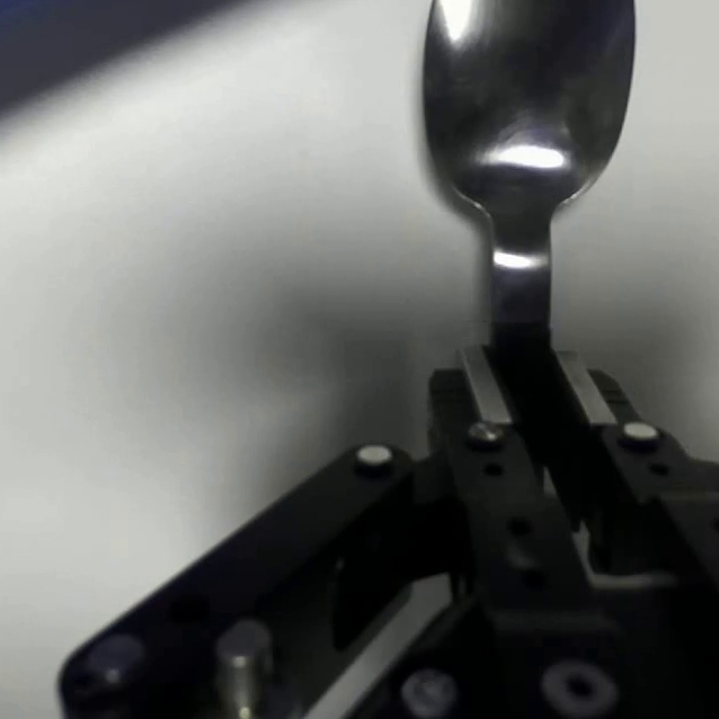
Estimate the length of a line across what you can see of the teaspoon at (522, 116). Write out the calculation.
True span: about 4.2 cm
Edges: (424, 109), (622, 124)
Span in pixels = sqrt((622 - 424)^2 + (124 - 109)^2) = 199 px
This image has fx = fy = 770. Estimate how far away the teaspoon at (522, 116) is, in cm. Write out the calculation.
Depth = focal length * true span / span in pixels = 770 * 4.2 / 199 = 16.3 cm
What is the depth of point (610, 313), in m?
0.187
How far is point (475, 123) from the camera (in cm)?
15.9
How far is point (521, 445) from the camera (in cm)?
12.0
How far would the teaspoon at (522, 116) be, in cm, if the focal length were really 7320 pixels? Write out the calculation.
Depth = focal length * true span / span in pixels = 7320 * 4.2 / 199 = 154.5 cm
